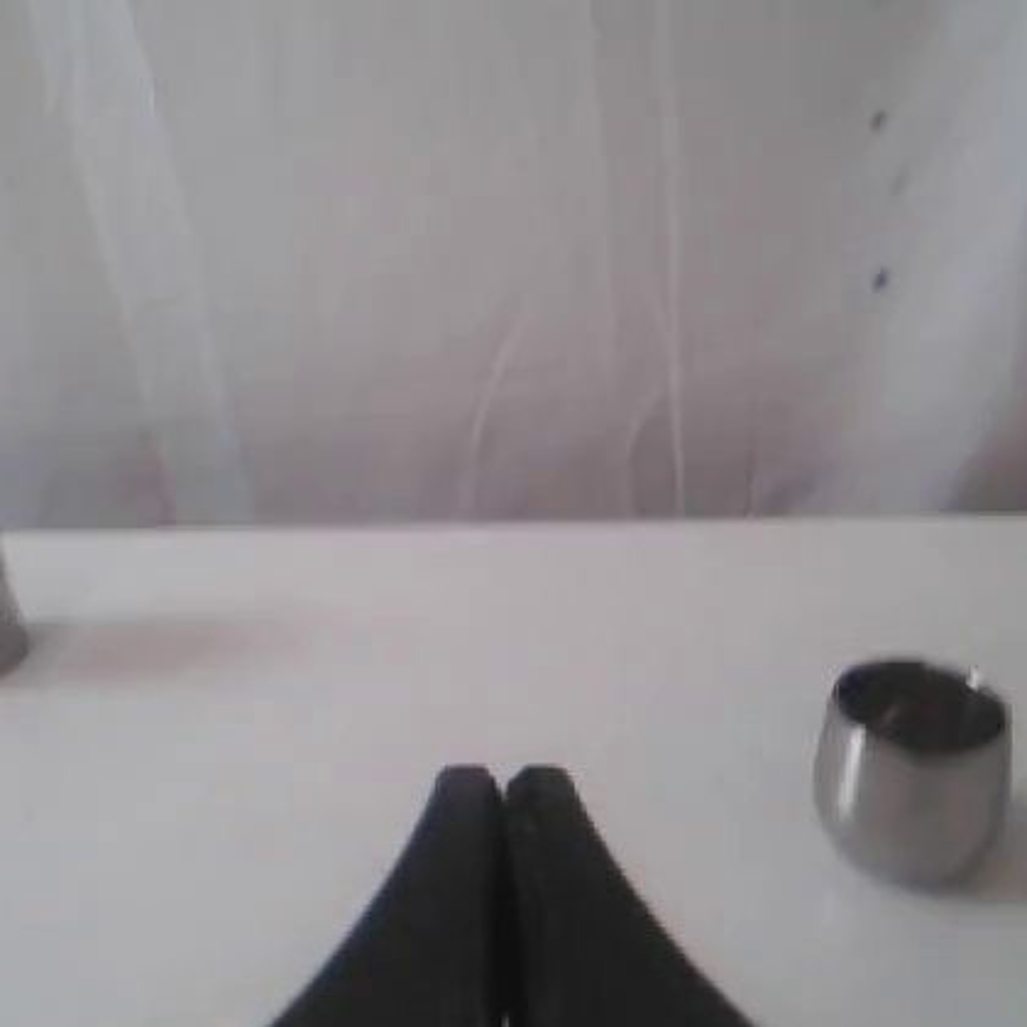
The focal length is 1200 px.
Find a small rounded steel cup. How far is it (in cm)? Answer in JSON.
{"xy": [910, 769], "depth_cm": 45.8}
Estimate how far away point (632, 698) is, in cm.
63.2
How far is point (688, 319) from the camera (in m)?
0.819
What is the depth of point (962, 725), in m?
0.498
